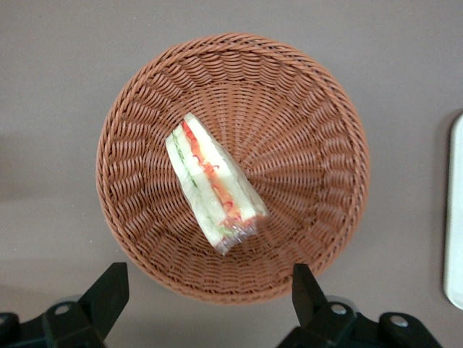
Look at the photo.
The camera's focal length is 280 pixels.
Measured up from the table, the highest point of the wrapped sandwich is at 13 centimeters.
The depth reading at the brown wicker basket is 33 centimeters.
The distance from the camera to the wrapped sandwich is 24 centimeters.
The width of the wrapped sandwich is 6 centimeters.
